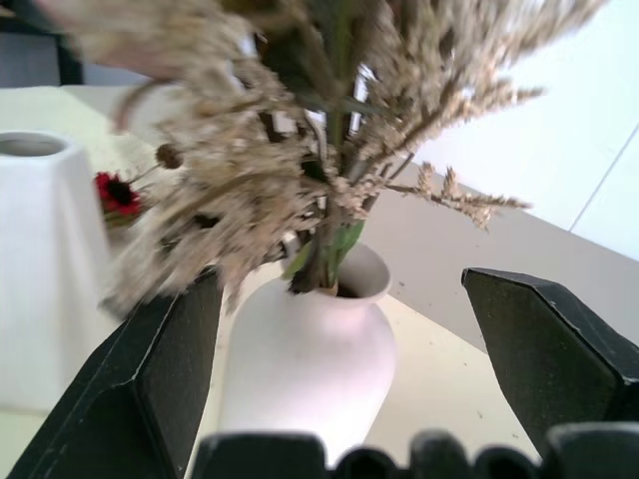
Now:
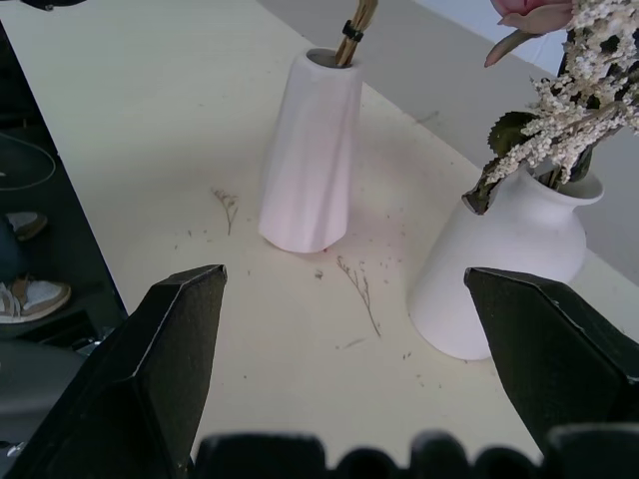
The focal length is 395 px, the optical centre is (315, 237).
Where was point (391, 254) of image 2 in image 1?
hidden
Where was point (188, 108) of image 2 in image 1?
out of view
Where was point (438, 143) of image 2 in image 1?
hidden
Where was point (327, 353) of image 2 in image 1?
out of view
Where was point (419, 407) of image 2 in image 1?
out of view
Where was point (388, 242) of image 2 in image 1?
hidden
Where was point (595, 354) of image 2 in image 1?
on the gripper
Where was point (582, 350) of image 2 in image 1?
on the gripper
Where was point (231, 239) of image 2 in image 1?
out of view
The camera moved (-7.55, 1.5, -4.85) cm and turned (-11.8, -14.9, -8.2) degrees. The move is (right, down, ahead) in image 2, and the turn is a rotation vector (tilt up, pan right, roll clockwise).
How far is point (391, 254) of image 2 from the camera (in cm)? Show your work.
In image 1: hidden, so can't triangulate
Estimated depth ~ 34.4 cm
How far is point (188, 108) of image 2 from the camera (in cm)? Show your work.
In image 1: out of view, so can't triangulate
Estimated depth ~ 45.3 cm
